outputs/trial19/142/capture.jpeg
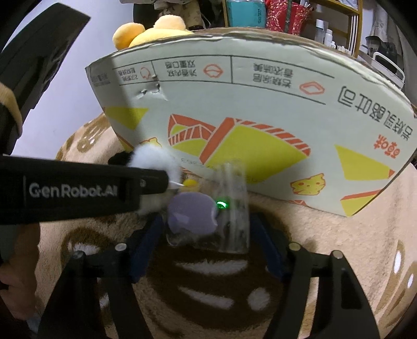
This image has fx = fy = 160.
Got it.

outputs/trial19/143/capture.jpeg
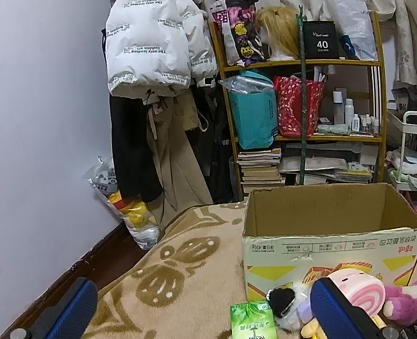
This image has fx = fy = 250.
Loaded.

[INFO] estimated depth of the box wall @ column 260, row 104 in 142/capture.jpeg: 6.5 centimeters
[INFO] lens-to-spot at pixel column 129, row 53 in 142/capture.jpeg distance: 6.1 centimeters
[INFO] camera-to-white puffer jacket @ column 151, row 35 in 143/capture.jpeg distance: 74.0 centimeters
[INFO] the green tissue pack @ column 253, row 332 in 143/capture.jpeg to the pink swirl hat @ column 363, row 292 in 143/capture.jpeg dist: 13.3 centimeters
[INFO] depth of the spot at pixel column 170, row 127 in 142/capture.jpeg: 10.4 centimeters
